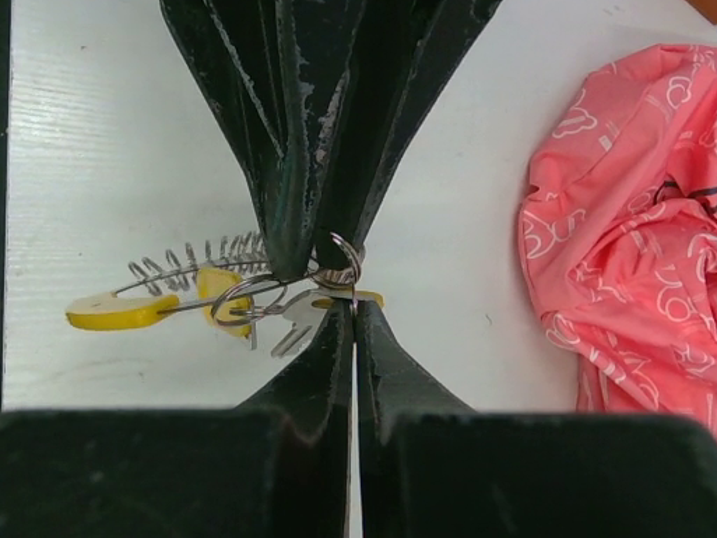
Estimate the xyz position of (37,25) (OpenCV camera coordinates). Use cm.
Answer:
(-16.7, -12.6, 27.7)

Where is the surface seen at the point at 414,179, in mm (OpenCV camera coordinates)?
(39, -62, 378)

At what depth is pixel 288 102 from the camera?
0.343 feet

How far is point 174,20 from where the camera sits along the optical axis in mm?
130

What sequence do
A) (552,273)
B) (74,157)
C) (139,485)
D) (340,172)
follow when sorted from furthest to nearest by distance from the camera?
1. (552,273)
2. (74,157)
3. (340,172)
4. (139,485)

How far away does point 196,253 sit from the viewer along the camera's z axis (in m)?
0.314

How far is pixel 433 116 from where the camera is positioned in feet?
1.264

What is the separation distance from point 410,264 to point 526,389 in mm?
142

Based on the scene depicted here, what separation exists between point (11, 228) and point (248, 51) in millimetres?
219

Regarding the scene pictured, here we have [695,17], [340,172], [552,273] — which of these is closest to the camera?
[340,172]

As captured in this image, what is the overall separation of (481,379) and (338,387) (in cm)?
33.5

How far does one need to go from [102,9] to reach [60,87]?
50mm

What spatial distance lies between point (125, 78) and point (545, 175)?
294 mm

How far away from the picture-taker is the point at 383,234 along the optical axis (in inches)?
14.48

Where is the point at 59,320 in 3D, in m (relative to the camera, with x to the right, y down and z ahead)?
(-0.155, 0.027, 0.284)

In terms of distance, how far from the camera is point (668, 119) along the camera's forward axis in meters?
0.382

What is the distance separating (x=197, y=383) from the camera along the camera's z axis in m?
0.315

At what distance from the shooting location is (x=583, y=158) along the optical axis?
0.398 m

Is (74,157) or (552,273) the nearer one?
(74,157)

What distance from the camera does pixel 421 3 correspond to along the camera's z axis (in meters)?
0.099

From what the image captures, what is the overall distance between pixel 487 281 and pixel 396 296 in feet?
0.258

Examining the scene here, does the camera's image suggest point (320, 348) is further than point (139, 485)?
Yes
